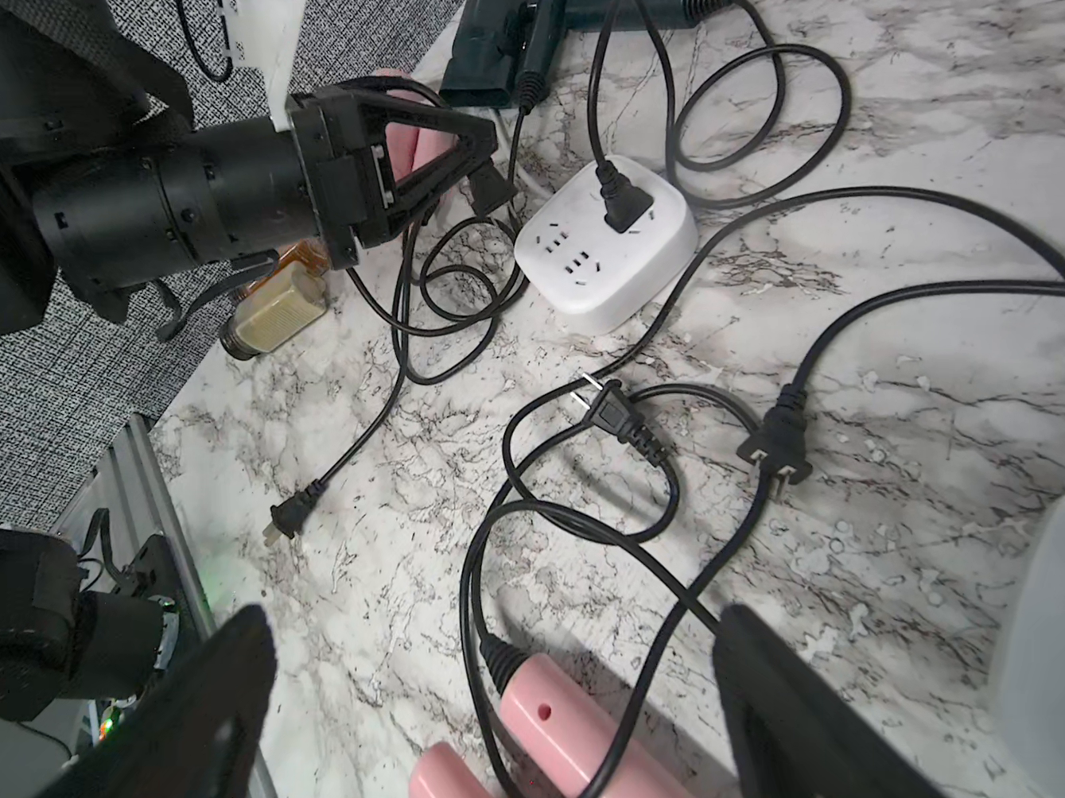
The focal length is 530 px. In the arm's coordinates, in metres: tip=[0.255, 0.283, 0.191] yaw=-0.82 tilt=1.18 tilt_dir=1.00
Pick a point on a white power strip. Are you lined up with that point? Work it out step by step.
White power strip: pixel (598, 271)
Going straight down, the gripper lands at: (730, 717)
Error right in the image ~ -0.017 m
Error up in the image ~ 0.209 m
Image right, in the arm's axes = (cos(yaw), sin(yaw)) = (cos(-0.82), sin(-0.82)) = (0.682, -0.731)
Image up, in the arm's axes = (-sin(yaw), cos(yaw)) = (0.731, 0.682)
Move = error right * image right + error up * image up = -0.017 * (0.682, -0.731) + 0.209 * (0.731, 0.682) = (0.141, 0.155) m
New position = tip + move = (0.255, 0.283) + (0.141, 0.155) = (0.396, 0.438) m
Length of the move = sqrt(0.141**2 + 0.155**2) = 0.210 m
Lined up (within 0.02 m)? 0.210 >= 0.02, so no
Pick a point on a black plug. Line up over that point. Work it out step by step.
Black plug: pixel (630, 202)
Going straight down, the gripper lands at: (730, 717)
Error right in the image ~ 0.012 m (as if seen from straight overhead; perspective puts the point's pixel left of the landing spot)
Error up in the image ~ 0.237 m
Image right, in the arm's axes = (cos(yaw), sin(yaw)) = (cos(-0.82), sin(-0.82)) = (0.682, -0.731)
Image up, in the arm's axes = (-sin(yaw), cos(yaw)) = (0.731, 0.682)
Move = error right * image right + error up * image up = 0.012 * (0.682, -0.731) + 0.237 * (0.731, 0.682) = (0.181, 0.153) m
New position = tip + move = (0.255, 0.283) + (0.181, 0.153) = (0.436, 0.436) m
Length of the move = sqrt(0.181**2 + 0.153**2) = 0.237 m
Lined up before moving (within 0.02 m)? 0.237 >= 0.02, so no
